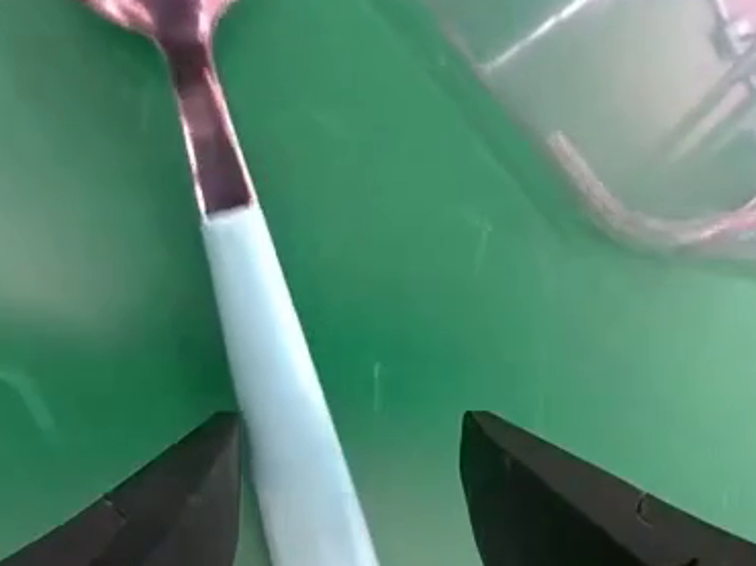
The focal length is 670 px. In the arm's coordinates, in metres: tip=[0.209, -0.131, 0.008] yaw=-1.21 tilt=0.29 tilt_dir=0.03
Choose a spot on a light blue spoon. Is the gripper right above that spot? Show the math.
Light blue spoon: pixel (266, 379)
Going straight down, the gripper lands at: (353, 424)
Error right in the picture ≈ -0.016 m
Error up in the picture ≈ 0.010 m
Picture right, in the arm's axes = (cos(yaw), sin(yaw)) = (cos(-1.21), sin(-1.21)) = (0.353, -0.936)
Picture up, in the arm's axes = (-sin(yaw), cos(yaw)) = (0.936, 0.353)
Move = error right · picture right + error up · picture up = -0.016 · (0.353, -0.936) + 0.010 · (0.936, 0.353) = (0.004, 0.019) m
Target = tip + move = (0.209, -0.131) + (0.004, 0.019) = (0.213, -0.112) m
Distance to move = √(0.004² + 0.019²) = 0.019 m
Lined up (within 0.02 m)? 0.019 < 0.02, so yes
